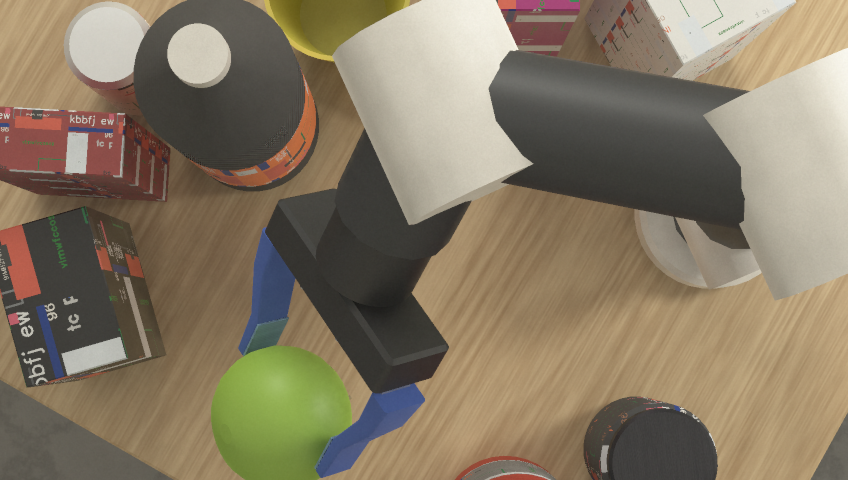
Query: Depth of the bottle at (227, 93) from the viewer? Reply in plain English.
Result: It's roughly 93.1 centimetres from the lens.
Query: depth check: point (551, 115) beyond point (528, 47)? Yes or no?
Result: no
Query: distance camera the box at (82, 154)
Reply in plain English.
Result: It's about 101.8 centimetres away.
Query: Depth to the can at (106, 51), please. Reply in plain English.
Result: Close to 107.8 centimetres.
Query: At what distance from the camera does point (105, 472) appear? Reply in plain English.
Result: That's 203.2 centimetres.
Query: More than 80 centimetres between the camera and point (38, 26)? Yes or no?
Result: yes
